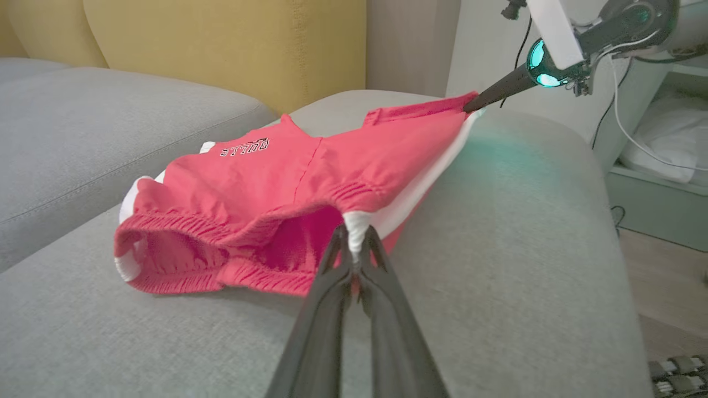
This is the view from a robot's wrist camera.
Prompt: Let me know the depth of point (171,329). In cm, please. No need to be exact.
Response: 17 cm

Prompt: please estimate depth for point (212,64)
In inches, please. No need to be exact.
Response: 30 in

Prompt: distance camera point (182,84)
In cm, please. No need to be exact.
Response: 74 cm

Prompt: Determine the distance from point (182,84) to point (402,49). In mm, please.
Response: 624 mm

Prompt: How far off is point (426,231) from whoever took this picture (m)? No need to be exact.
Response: 0.23 m

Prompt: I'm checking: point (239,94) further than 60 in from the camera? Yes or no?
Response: no

